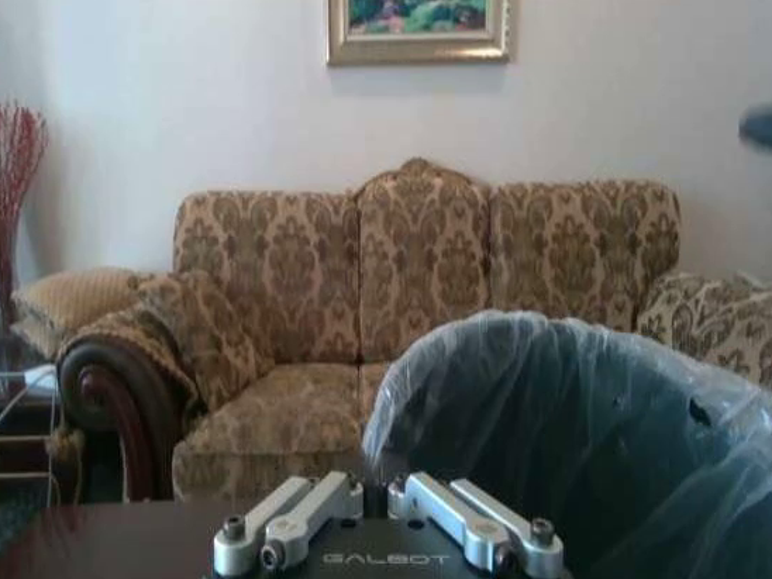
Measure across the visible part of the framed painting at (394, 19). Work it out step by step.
Real span: about 78.4 cm
Endpoints: (328, 19), (509, 19)
Apparent span = 509 - 328 = 181 px
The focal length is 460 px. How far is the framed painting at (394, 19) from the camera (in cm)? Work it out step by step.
Distance from the camera = focal length * real span / apparent span = 460 * 78.4 / 181 = 199.2 cm
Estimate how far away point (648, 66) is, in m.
2.018
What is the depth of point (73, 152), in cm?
208.5
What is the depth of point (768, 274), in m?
2.063
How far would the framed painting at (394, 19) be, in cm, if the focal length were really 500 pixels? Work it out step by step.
Distance from the camera = focal length * real span / apparent span = 500 * 78.4 / 181 = 216.6 cm
